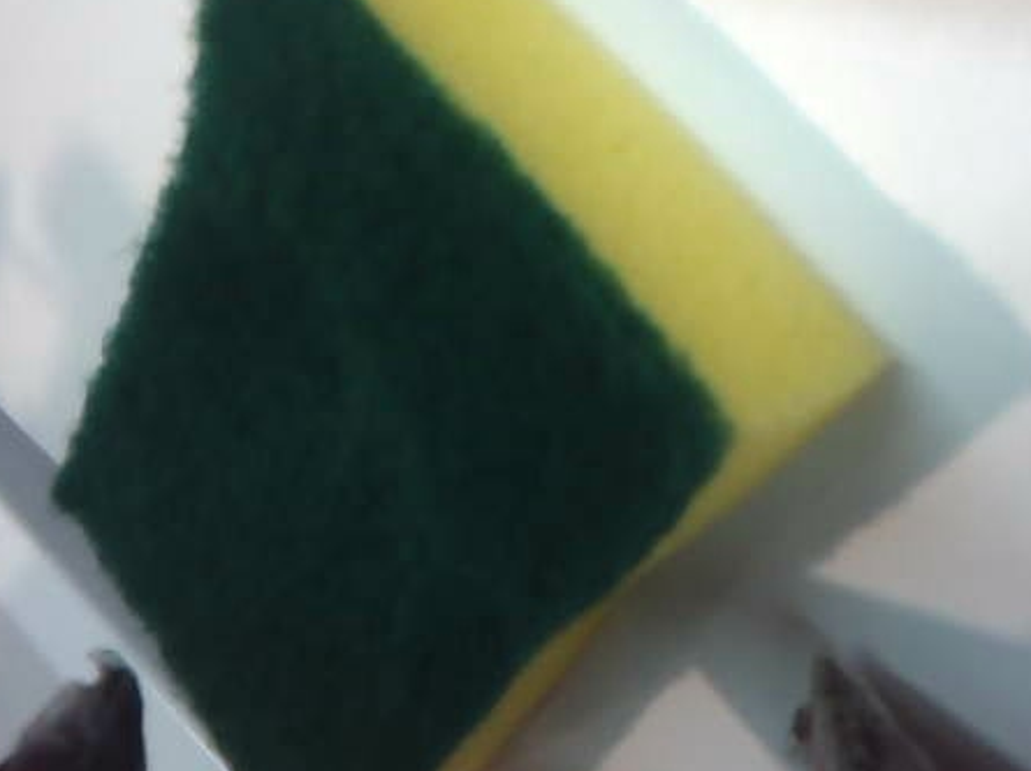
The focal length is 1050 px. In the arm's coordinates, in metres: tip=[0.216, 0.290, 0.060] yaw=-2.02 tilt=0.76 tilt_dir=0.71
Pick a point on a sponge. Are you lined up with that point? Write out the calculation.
Sponge: at (406, 406)
Where the gripper would land if lowered vertically: (522, 643)
Error right in the image ≈ -0.015 m
Error up in the image ≈ 0.020 m
Image right, in the arm's axes = (cos(yaw), sin(yaw)) = (cos(-2.02), sin(-2.02)) = (-0.434, -0.901)
Image up, in the arm's axes = (-sin(yaw), cos(yaw)) = (0.901, -0.434)
Move = error right × image right + error up × image up = -0.015 × (-0.434, -0.901) + 0.020 × (0.901, -0.434) = (0.025, 0.005) m
Goal = tip + move = (0.216, 0.290) + (0.025, 0.005) = (0.241, 0.295) m
Distance to move = √(0.025² + 0.005²) = 0.025 m
Lined up (within 0.02 m)? 0.025 ≥ 0.02, so no
